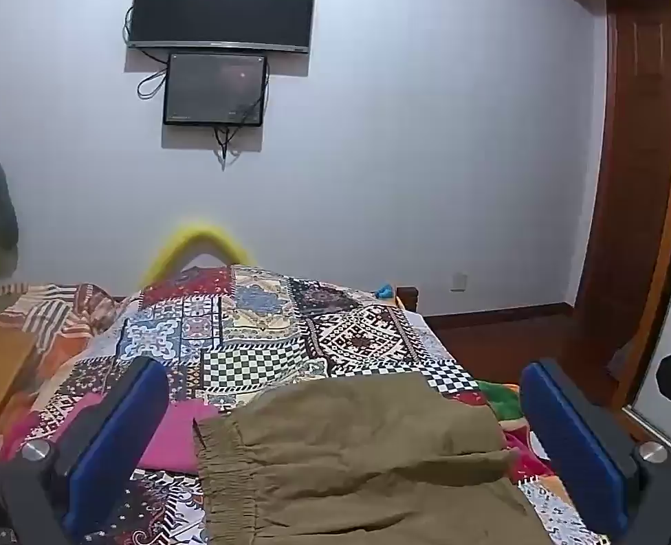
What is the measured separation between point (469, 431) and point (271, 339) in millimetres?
462

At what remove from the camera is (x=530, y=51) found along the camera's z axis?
1826 mm

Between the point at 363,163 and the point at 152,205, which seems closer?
the point at 152,205

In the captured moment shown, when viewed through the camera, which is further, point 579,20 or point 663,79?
point 579,20

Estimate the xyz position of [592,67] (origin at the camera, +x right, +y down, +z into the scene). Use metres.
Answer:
(1.533, -1.188, 1.950)

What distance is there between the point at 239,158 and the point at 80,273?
0.874 meters

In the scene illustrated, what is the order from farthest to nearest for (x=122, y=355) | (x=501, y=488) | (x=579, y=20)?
(x=579, y=20) > (x=122, y=355) > (x=501, y=488)

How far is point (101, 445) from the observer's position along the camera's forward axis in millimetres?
89

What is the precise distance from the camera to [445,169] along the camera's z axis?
191.8cm

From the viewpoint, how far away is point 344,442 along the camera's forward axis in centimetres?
53.6

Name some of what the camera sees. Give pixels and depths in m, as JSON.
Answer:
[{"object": "elastic waistband", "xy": [225, 513], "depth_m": 0.401}, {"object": "pink cloth", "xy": [184, 431], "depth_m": 0.576}, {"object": "patchwork bedspread", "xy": [273, 335], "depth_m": 0.865}]

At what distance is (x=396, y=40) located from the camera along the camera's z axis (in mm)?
1655

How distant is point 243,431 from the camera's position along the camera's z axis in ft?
1.767

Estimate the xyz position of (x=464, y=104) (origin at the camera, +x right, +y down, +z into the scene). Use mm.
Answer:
(614, -795, 1832)

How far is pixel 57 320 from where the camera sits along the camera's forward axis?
980 mm

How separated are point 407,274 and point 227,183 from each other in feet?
3.139

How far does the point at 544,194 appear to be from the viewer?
212.2cm

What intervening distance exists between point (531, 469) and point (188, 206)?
1.552 m
